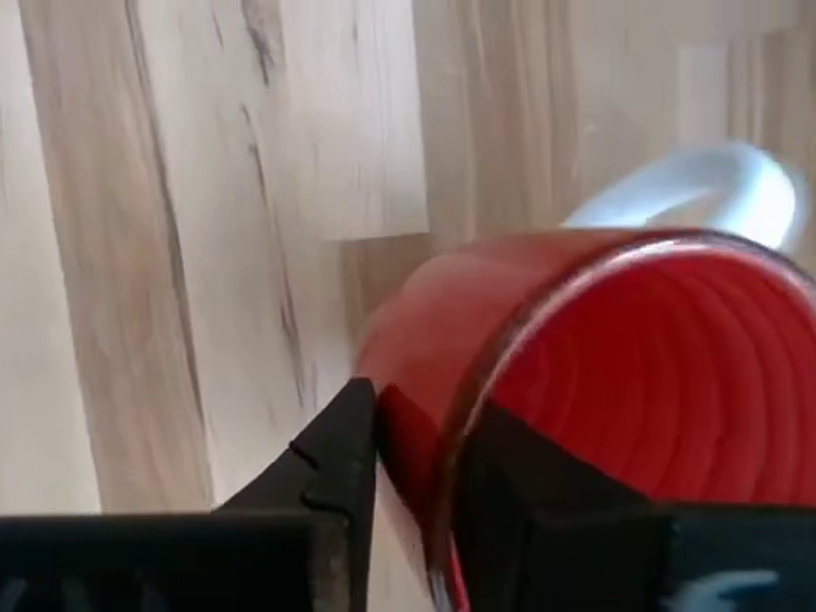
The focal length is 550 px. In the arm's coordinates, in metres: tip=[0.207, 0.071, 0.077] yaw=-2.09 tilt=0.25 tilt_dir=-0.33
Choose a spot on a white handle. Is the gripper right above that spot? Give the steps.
White handle: at (733, 169)
Going straight down, the gripper lands at: (410, 402)
Gap right in the picture ≈ 0.112 m
Gap up in the picture ≈ 0.057 m
Picture right, in the arm's axes = (cos(yaw), sin(yaw)) = (cos(-2.09), sin(-2.09)) = (-0.496, -0.868)
Picture up, in the arm's axes = (-sin(yaw), cos(yaw)) = (0.868, -0.496)
Move = gap right · picture right + gap up · picture up = 0.112 · (-0.496, -0.868) + 0.057 · (0.868, -0.496) = (-0.006, -0.125) m
Goal = tip + move = (0.207, 0.071) + (-0.006, -0.125) = (0.201, -0.054) m
Distance to move = √((-0.006)² + (-0.125)²) = 0.125 m
Lined up (within 0.02 m)? 0.125 ≥ 0.02, so no
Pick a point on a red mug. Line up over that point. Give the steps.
Red mug: at (650, 339)
Going straight down, the gripper lands at: (410, 402)
Gap right in the picture ≈ 0.054 m
Gap up in the picture ≈ 0.010 m
Picture right, in the arm's axes = (cos(yaw), sin(yaw)) = (cos(-2.09), sin(-2.09)) = (-0.496, -0.868)
Picture up, in the arm's axes = (-sin(yaw), cos(yaw)) = (0.868, -0.496)
Move = gap right · picture right + gap up · picture up = 0.054 · (-0.496, -0.868) + 0.010 · (0.868, -0.496) = (-0.018, -0.052) m
Goal = tip + move = (0.207, 0.071) + (-0.018, -0.052) = (0.189, 0.019) m
Distance to move = √((-0.018)² + (-0.052)²) = 0.055 m
Already lined up (within 0.02 m)? 0.055 ≥ 0.02, so no
